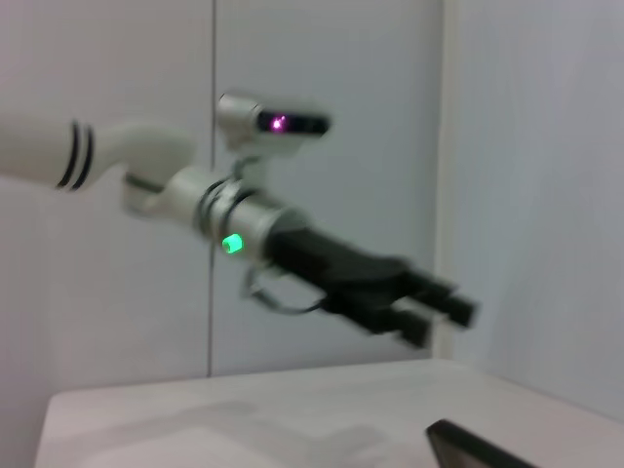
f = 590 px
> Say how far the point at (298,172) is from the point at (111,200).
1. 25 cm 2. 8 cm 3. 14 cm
1
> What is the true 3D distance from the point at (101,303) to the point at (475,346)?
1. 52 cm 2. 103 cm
1
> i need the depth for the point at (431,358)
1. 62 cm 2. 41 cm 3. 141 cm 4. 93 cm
4
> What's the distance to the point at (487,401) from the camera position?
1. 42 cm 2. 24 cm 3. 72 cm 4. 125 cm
3
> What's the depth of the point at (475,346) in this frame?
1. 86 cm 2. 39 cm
1
